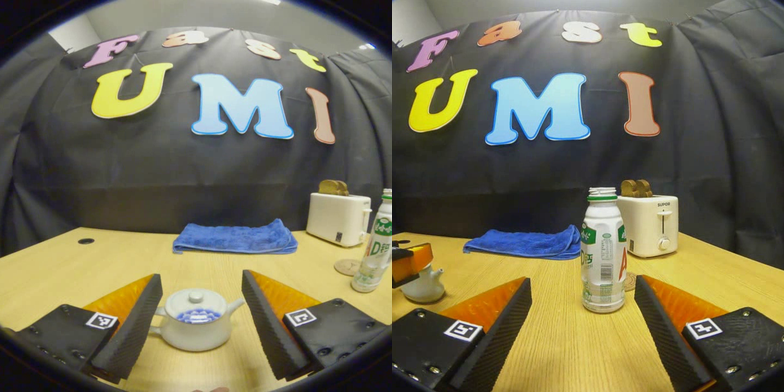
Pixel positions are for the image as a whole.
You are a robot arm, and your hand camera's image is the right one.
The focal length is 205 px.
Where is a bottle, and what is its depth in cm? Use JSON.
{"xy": [603, 257], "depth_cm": 23.5}
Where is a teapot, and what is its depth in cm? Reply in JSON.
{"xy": [422, 287], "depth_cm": 20.3}
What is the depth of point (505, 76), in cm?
62.5
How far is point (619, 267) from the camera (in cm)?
23.9
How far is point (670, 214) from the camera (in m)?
0.433
